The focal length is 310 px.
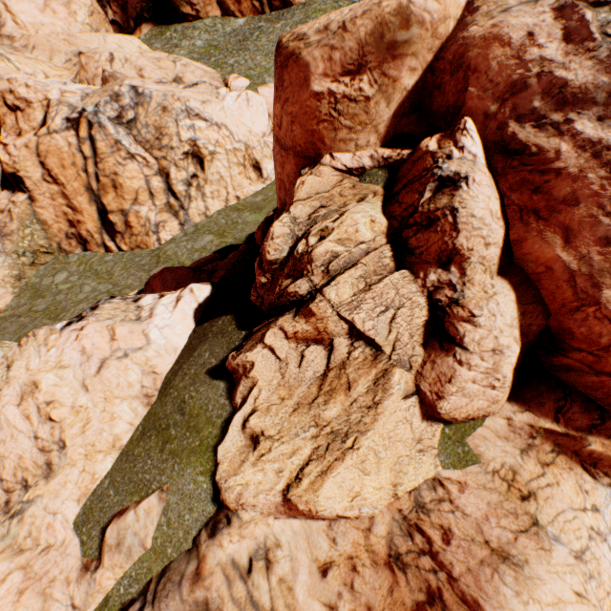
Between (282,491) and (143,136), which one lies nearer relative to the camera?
(282,491)

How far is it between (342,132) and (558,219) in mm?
4478

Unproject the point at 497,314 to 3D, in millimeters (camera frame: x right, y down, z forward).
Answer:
(3350, 158, 5320)

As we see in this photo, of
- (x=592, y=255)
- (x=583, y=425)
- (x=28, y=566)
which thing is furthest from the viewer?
(x=28, y=566)

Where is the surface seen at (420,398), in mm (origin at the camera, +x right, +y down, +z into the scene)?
(2127, 1721, 5648)

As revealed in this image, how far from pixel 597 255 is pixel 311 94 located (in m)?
6.02

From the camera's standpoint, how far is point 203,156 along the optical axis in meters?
19.3

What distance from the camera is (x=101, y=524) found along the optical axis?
6.05m

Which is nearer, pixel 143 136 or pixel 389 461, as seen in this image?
pixel 389 461

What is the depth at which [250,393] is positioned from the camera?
6160mm

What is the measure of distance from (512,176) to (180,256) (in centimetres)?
1647

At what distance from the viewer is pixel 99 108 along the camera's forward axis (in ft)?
57.8

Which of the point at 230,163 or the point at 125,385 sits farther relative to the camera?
the point at 230,163

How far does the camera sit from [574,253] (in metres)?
4.91

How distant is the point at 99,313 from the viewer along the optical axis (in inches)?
315

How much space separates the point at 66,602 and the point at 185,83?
122 ft

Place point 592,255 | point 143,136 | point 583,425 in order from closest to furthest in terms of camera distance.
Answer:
1. point 592,255
2. point 583,425
3. point 143,136

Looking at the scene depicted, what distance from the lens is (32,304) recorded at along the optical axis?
17.1m

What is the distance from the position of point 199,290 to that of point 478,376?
24.4 ft

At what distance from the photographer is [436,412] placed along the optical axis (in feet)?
17.8

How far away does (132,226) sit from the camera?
18656 millimetres

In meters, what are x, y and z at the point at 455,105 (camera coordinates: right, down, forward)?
(2.91, -3.86, 5.90)

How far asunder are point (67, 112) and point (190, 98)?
6994 mm
